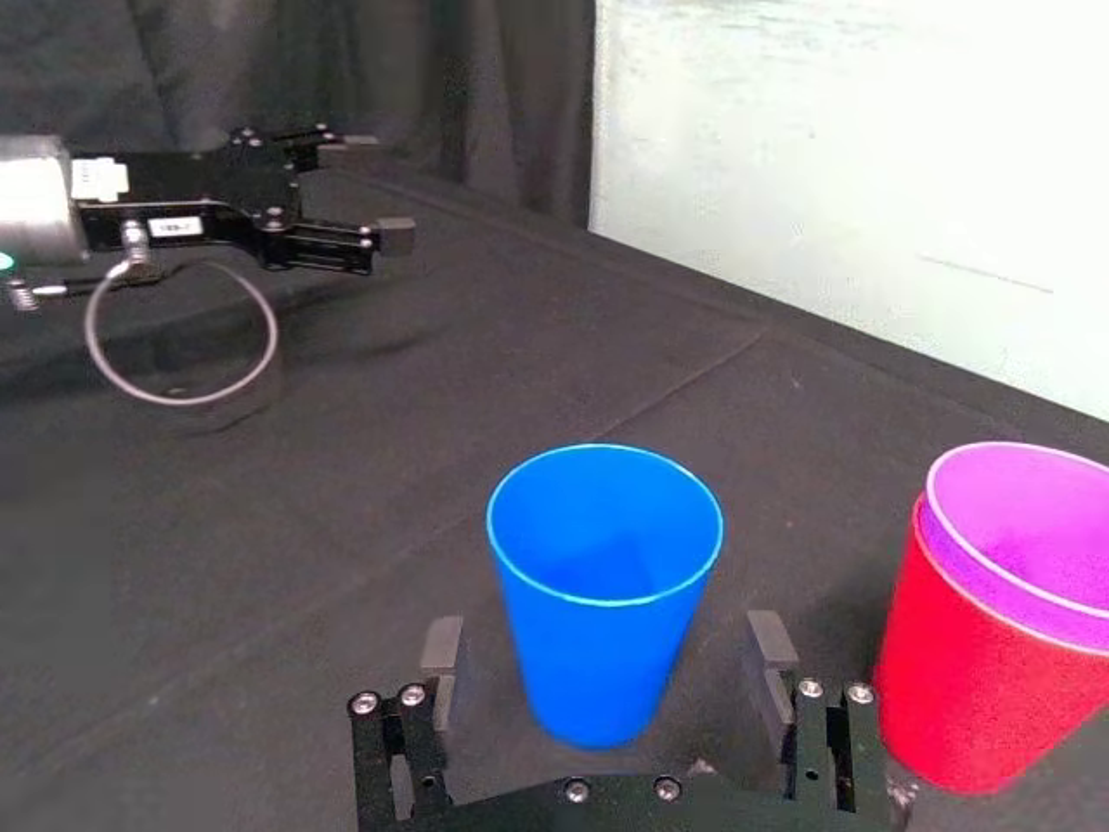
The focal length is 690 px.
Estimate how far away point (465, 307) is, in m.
0.475
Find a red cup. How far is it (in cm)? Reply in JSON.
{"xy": [983, 694], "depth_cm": 17.4}
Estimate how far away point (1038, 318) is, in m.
0.629
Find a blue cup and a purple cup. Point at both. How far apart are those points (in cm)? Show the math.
Blue cup: pixel (607, 533), depth ≈ 22.6 cm
Purple cup: pixel (1014, 515), depth ≈ 20.4 cm
Difference across the image ≈ 12.2 cm
Depth difference = 22.6 - 20.4 = 2.2 cm
Total distance = √(difference across the image² + depth difference²) = √(12.2² + 2.2²) = 12.4 cm
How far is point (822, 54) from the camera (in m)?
0.671
